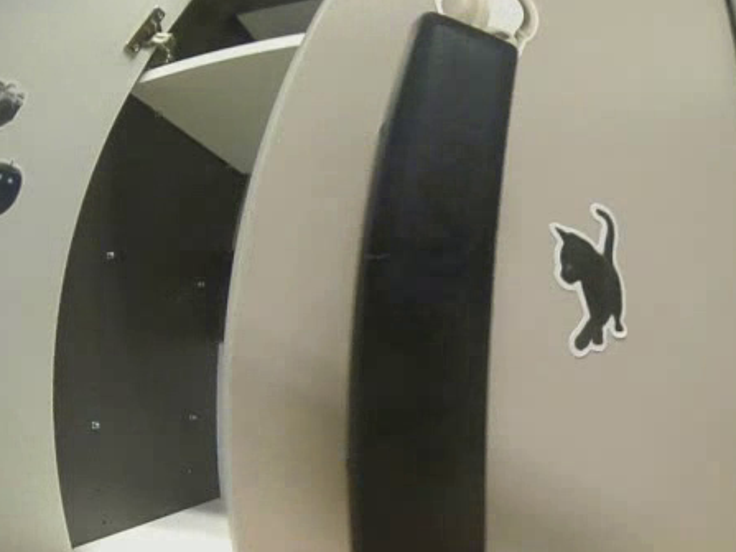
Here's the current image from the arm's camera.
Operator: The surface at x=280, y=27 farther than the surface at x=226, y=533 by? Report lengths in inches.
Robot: Around 4.8 inches
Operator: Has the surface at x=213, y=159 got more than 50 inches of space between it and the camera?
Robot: No
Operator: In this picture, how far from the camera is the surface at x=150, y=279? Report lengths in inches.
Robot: Around 18.9 inches
